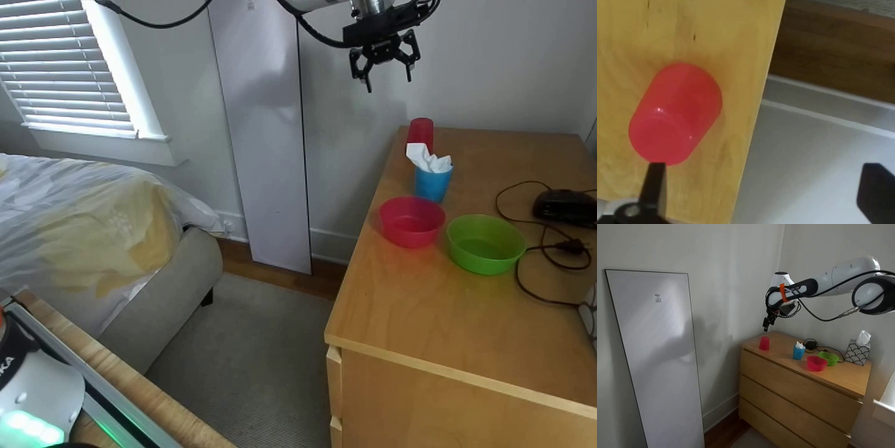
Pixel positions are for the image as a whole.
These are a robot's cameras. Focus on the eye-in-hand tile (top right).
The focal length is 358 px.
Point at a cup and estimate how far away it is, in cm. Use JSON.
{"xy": [676, 112], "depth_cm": 28.8}
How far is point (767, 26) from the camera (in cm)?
30.7
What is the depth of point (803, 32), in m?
1.042
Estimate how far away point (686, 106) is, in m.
0.298
